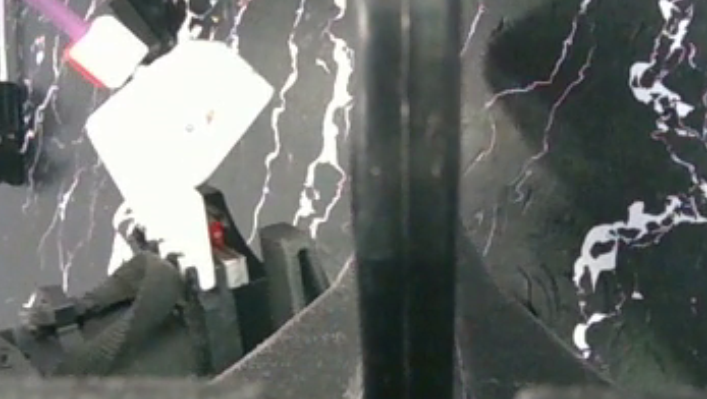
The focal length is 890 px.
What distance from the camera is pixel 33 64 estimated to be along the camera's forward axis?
605mm

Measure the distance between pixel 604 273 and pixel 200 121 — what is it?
0.561 ft

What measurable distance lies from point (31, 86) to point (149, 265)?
34.8 centimetres

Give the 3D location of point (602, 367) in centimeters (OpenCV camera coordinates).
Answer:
(9.8, 6.5, 34.6)

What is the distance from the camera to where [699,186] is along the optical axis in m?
0.329

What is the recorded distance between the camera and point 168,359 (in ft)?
0.941

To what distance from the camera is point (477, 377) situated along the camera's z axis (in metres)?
0.082

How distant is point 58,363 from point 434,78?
0.236m

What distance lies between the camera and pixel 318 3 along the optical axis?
45.8 cm

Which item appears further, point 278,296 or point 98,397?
point 278,296

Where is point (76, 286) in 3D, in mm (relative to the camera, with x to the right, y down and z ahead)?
(-162, 50, 545)

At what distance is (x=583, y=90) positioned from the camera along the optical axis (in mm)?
362

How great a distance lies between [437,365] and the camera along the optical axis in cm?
7.0

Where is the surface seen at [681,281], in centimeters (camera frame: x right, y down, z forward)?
(12.5, 3.1, 33.1)

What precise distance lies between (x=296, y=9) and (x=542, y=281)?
7.93 inches

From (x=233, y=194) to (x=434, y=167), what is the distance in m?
0.417

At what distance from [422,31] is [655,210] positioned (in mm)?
299

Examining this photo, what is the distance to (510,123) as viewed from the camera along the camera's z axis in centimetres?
38.2

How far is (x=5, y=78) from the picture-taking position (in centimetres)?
61.3
